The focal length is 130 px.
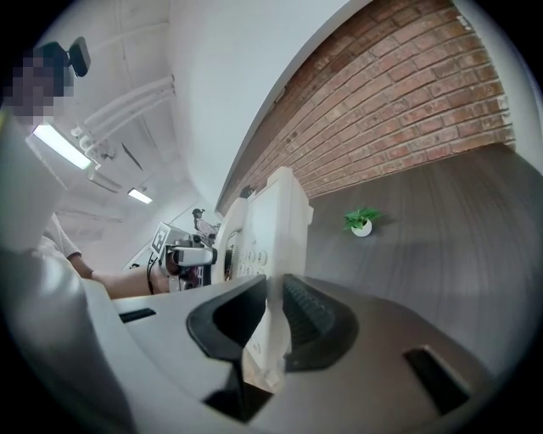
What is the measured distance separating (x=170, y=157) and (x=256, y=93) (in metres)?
3.202

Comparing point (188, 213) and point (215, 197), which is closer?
point (215, 197)

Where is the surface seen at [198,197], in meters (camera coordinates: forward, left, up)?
(4.002, 2.630, 0.513)

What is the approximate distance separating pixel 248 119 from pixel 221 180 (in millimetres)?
1183

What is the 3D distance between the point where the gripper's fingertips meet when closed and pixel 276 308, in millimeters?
40

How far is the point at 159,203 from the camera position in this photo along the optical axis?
337.3 centimetres

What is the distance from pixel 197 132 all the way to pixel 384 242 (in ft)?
6.254

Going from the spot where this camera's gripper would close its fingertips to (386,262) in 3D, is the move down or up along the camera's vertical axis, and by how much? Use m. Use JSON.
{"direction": "down", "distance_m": 0.065}

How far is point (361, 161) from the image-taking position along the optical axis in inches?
22.29

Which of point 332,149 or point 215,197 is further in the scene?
point 215,197

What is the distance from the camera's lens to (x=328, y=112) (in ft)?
1.681

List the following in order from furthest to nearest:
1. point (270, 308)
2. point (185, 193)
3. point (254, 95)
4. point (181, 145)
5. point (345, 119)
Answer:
point (185, 193), point (181, 145), point (254, 95), point (345, 119), point (270, 308)

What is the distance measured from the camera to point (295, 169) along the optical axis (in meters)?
0.911

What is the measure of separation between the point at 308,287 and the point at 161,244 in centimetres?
28.2

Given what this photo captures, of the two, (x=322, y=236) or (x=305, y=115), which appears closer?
(x=322, y=236)

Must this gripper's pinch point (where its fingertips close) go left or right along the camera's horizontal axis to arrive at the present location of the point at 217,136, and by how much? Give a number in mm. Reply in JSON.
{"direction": "left", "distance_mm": 543}

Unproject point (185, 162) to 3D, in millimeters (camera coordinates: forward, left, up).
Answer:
(2678, 2238, 1253)

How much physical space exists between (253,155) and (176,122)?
176.9 centimetres

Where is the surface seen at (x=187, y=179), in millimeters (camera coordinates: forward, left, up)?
(3816, 3035, 1152)

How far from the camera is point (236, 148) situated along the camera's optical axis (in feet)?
3.250

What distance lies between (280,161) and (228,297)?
1.005m

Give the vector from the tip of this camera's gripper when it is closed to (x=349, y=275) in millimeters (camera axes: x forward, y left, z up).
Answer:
(182, -199, -109)

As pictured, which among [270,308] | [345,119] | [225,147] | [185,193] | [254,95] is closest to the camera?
[270,308]

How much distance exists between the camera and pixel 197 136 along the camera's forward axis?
4.332 ft

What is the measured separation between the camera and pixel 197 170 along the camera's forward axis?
2310 millimetres

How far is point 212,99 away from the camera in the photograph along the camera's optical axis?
2.438 feet

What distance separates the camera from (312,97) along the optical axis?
19.75 inches
